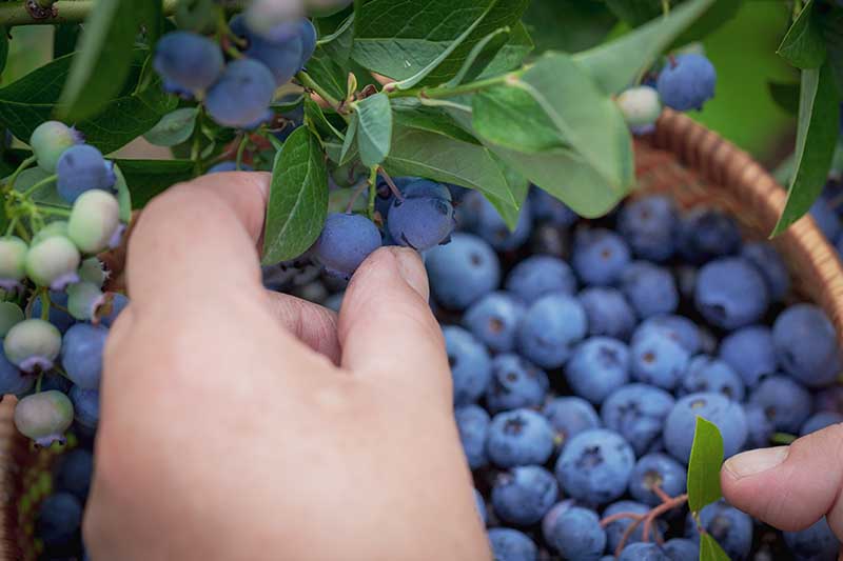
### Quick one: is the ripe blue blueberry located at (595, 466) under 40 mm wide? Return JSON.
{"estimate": true}

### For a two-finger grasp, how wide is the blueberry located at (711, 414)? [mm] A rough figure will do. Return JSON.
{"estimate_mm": 17}

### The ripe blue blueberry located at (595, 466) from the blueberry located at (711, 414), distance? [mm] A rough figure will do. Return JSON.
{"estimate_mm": 26}

